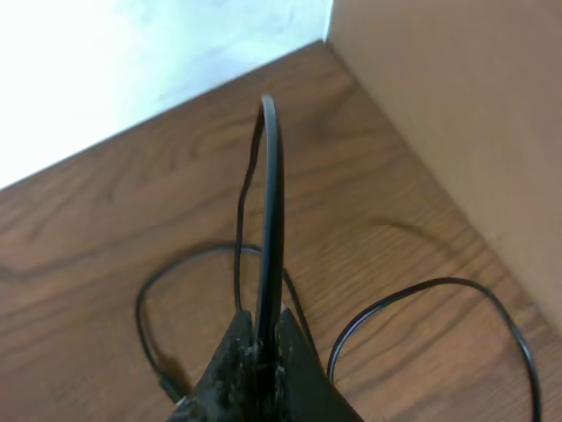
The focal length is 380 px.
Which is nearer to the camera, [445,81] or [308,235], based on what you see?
[445,81]

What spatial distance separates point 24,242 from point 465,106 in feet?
1.250

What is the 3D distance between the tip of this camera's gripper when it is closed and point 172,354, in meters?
0.231

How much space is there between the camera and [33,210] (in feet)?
1.083

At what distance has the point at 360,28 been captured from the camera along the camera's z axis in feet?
1.162

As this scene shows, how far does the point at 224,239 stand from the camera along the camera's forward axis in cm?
33.0

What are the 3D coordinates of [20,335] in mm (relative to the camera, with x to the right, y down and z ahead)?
(-213, 102, 295)

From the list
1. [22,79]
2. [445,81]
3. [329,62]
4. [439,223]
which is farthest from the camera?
[329,62]

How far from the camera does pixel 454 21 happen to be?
0.861ft

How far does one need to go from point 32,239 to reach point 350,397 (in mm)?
299

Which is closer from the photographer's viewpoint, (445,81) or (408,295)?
(445,81)

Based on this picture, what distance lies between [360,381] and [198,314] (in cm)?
13.7

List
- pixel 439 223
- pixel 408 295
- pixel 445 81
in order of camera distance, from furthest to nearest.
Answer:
pixel 439 223
pixel 408 295
pixel 445 81

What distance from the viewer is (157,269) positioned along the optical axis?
319mm

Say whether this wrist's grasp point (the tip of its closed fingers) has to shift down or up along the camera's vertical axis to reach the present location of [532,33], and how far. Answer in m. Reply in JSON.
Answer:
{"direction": "up", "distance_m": 0.135}

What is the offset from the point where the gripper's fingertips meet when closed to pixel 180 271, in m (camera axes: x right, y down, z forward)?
(-0.079, 0.017, 0.225)

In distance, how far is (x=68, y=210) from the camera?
13.07 inches

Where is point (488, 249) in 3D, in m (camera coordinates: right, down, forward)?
(0.179, 0.033, 0.340)

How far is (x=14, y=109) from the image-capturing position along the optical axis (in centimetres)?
27.7

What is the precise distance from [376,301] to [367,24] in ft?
0.797

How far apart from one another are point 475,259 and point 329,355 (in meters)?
0.151

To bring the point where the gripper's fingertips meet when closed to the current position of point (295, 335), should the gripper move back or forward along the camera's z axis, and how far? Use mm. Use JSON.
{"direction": "back", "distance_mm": 18}

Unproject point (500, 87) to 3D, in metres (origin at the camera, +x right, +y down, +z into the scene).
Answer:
(0.144, -0.081, 0.258)

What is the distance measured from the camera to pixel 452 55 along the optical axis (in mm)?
279

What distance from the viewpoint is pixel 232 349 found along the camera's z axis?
0.072 meters

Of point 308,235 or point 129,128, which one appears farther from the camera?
point 129,128

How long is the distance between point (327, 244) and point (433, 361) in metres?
0.123
